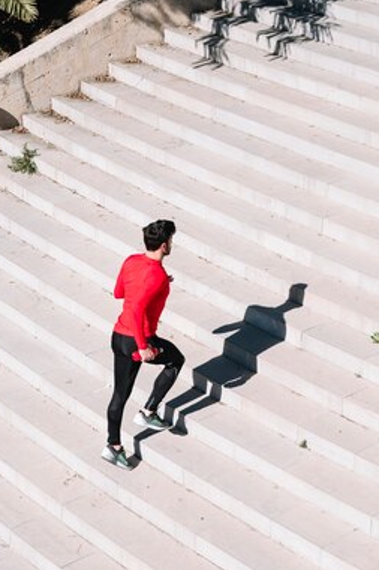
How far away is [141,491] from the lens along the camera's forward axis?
9114 mm

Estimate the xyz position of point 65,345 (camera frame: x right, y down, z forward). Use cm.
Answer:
(-101, 49, 1058)

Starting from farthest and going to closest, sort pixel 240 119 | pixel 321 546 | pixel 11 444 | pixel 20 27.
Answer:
1. pixel 20 27
2. pixel 240 119
3. pixel 11 444
4. pixel 321 546

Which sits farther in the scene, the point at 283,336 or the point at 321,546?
the point at 283,336

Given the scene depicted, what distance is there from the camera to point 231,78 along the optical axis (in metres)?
13.0

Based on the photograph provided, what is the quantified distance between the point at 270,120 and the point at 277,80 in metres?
0.73

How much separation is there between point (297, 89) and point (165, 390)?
4.48 m

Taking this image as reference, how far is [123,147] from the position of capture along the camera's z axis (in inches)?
499

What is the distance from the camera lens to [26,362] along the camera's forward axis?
10.5 m

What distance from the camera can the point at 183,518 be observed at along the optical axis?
8.81 meters

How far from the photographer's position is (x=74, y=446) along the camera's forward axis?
31.7 ft

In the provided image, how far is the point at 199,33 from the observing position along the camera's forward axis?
45.5 ft

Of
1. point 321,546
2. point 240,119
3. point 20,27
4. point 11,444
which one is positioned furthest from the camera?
point 20,27

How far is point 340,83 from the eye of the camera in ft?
40.6

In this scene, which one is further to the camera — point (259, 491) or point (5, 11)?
point (5, 11)

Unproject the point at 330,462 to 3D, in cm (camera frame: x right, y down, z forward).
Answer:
(97, 122, 892)

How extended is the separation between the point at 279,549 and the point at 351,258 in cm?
284

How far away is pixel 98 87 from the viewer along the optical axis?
13.5m

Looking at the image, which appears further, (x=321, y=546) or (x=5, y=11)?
(x=5, y=11)

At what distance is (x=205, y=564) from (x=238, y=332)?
222 cm

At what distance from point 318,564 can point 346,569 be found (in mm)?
240

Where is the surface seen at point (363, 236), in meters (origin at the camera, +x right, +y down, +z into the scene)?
(1.39, -0.39, 10.49)

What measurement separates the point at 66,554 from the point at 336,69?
5.83m
